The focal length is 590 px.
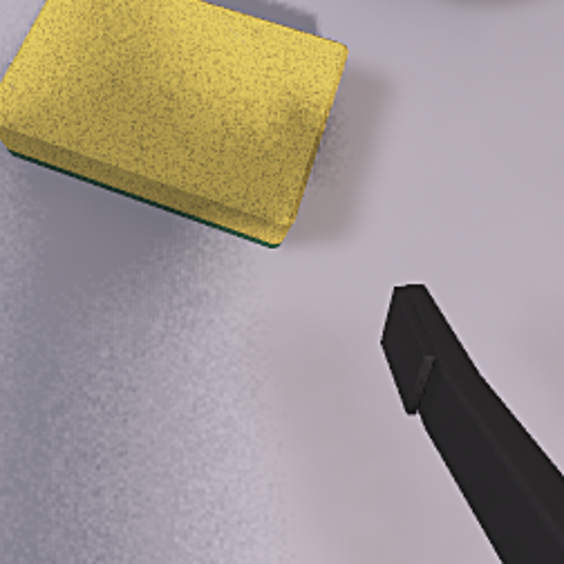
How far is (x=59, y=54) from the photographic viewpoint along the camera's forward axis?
19.2 cm

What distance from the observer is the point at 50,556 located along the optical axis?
0.20m

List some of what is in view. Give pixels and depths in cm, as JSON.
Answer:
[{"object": "sponge", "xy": [171, 101], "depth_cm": 19.5}]

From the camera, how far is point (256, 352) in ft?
0.72

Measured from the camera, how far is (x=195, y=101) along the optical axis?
19.6 centimetres

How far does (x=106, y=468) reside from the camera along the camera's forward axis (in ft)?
0.67

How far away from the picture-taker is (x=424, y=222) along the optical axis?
0.779ft
